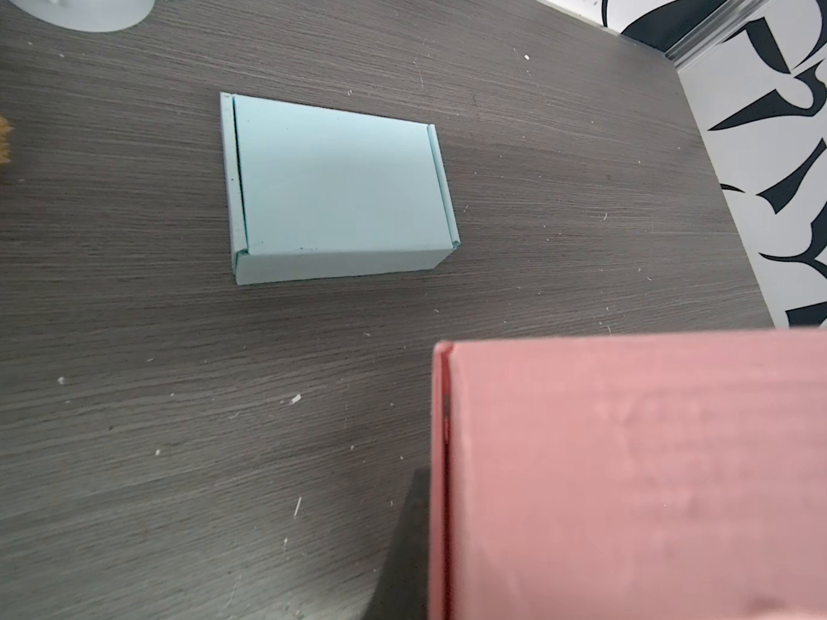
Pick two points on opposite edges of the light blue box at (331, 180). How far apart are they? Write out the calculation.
Physical size ≈ 15.5 cm
Edges: (227, 189), (444, 172)
Size in pixels = √((444 - 227)² + (189 - 172)²) = 218 px
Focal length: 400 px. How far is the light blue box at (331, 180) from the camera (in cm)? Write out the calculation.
Distance = focal length · physical size / size in pixels = 400 · 15.5 / 218 = 28.4 cm
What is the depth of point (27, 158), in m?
0.226
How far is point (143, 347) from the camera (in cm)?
22.6
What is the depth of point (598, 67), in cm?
59.1
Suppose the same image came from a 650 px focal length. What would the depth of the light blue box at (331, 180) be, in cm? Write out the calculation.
Distance = focal length · physical size / size in pixels = 650 · 15.5 / 218 = 46.2 cm
